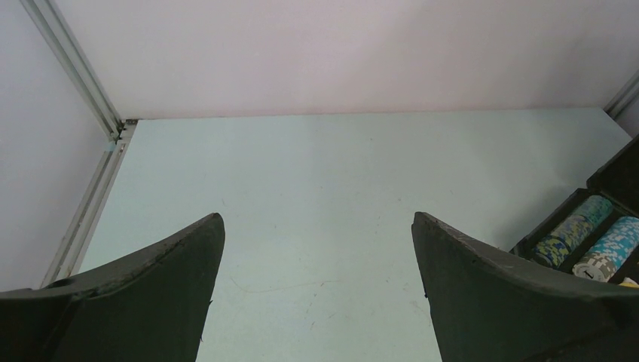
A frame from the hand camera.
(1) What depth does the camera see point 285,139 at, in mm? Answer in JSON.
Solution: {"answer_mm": 678}
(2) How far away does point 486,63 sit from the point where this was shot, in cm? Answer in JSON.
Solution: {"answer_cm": 67.1}
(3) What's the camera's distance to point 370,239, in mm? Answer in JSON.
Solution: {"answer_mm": 538}
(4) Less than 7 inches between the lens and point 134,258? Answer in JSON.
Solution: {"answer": true}
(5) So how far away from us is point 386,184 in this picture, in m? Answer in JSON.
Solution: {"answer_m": 0.613}
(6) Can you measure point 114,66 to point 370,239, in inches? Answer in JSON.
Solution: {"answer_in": 22.7}
